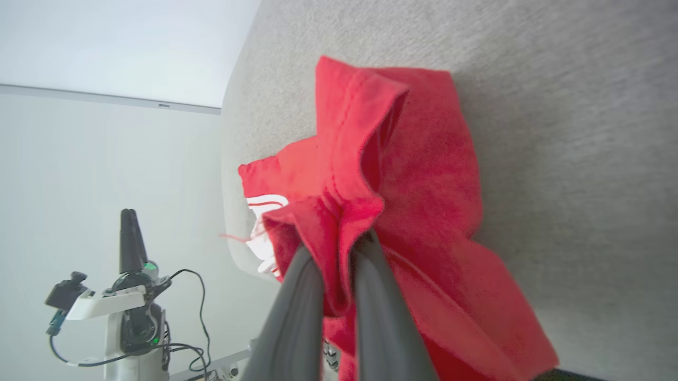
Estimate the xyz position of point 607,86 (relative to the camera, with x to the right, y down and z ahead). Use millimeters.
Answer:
(109, -42, 99)

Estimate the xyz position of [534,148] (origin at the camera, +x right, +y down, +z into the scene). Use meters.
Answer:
(0.094, -0.021, 0.123)

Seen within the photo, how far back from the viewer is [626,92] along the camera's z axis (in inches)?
3.74

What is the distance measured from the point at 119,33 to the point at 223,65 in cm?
27.4

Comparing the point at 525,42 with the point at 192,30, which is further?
the point at 192,30

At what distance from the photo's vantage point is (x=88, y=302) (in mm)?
293

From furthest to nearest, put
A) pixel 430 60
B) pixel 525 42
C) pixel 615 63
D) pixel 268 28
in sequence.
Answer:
1. pixel 268 28
2. pixel 430 60
3. pixel 525 42
4. pixel 615 63

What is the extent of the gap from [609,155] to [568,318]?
0.077m

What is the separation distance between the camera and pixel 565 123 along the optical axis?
0.368 feet

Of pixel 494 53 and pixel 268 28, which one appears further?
pixel 268 28

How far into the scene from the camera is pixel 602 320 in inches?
4.28

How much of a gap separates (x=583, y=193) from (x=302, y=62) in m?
0.284

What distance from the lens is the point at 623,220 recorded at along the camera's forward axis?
0.100 meters

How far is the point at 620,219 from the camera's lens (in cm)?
10.1

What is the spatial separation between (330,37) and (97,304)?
401 mm

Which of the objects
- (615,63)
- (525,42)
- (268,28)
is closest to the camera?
(615,63)

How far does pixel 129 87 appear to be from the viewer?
2.953 ft

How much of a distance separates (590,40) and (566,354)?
144 millimetres

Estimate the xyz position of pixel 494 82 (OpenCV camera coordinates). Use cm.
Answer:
(8.1, -5.7, 13.3)

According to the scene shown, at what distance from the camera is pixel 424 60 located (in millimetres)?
165

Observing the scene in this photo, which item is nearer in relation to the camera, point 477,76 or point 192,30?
point 477,76

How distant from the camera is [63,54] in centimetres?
70.0

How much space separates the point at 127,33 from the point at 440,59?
0.881m
